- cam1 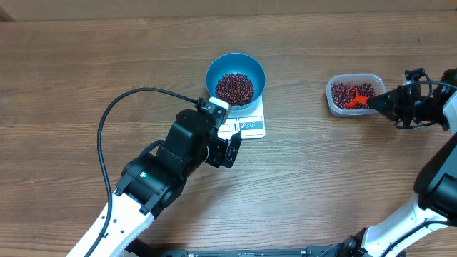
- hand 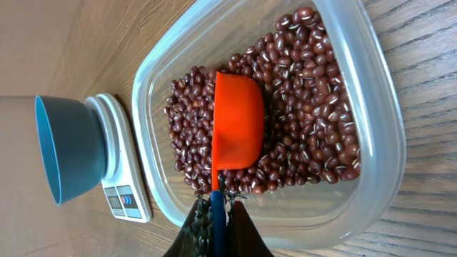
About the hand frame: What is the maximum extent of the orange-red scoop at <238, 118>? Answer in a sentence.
I make the orange-red scoop at <238, 118> about 54 mm.
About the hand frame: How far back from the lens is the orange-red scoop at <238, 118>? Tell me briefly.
Looks like 122 mm.
